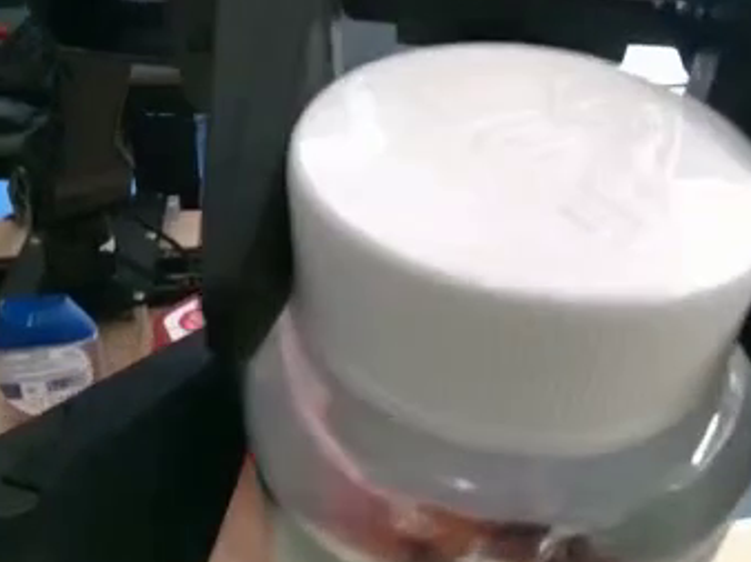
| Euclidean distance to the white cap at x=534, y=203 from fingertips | 0.049m |
